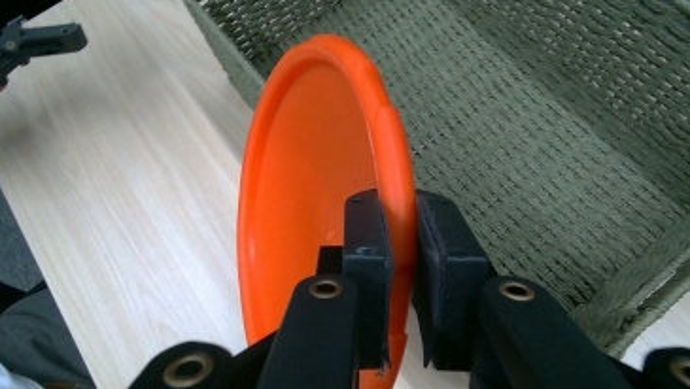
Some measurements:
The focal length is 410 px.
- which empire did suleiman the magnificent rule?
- suleiman the magnificent ruled the ottoman empire.
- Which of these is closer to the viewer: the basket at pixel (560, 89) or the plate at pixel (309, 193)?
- the plate
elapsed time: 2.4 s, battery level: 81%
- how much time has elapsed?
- 2.4 s
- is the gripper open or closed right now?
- mostly closed, gripping something
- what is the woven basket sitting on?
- the woven basket is on a light wood-look table.
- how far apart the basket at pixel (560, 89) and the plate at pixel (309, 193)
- 11.7 in
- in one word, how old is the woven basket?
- unknown
